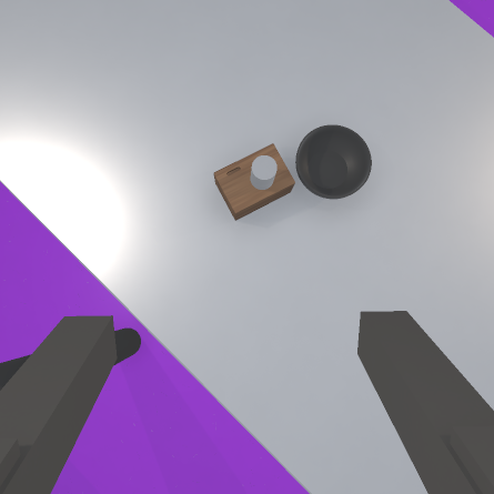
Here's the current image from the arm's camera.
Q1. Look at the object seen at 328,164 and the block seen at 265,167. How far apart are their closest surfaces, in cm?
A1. 1.0

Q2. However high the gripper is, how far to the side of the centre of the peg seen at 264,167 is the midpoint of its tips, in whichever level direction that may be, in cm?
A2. 14.2

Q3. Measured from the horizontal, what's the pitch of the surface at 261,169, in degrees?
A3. 0

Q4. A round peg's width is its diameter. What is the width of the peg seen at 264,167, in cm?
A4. 2.6

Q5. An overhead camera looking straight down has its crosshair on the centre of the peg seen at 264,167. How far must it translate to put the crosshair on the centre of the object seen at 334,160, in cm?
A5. 8.6

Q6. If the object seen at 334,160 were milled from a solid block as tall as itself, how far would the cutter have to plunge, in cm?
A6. 3.2

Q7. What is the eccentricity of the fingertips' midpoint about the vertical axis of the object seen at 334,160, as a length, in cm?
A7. 19.6

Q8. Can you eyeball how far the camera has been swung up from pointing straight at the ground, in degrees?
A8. 7

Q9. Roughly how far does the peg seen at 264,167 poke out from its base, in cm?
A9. 3.9

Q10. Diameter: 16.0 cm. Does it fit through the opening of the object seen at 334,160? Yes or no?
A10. No.

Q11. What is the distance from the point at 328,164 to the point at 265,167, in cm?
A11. 11.6

